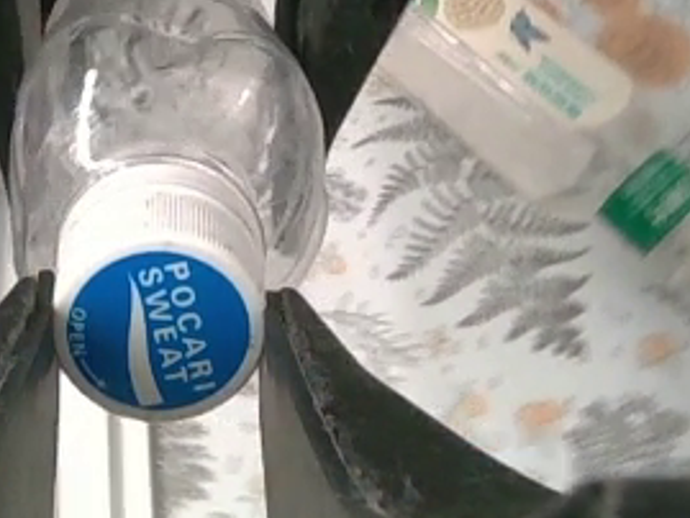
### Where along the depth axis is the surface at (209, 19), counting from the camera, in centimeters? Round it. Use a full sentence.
The surface at (209, 19) is at a depth of 19 cm.

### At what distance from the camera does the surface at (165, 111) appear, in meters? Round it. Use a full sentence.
From the lens, the surface at (165, 111) is about 0.17 m away.

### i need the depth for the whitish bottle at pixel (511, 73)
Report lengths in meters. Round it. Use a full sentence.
The whitish bottle at pixel (511, 73) sits 0.45 m from the camera.

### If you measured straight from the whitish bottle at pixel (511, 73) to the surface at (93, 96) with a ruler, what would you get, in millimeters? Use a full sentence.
From the whitish bottle at pixel (511, 73) to the surface at (93, 96) it is 298 mm.

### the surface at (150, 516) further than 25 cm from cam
yes

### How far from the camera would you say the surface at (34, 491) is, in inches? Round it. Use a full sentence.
The surface at (34, 491) lies at roughly 4 in from the camera.

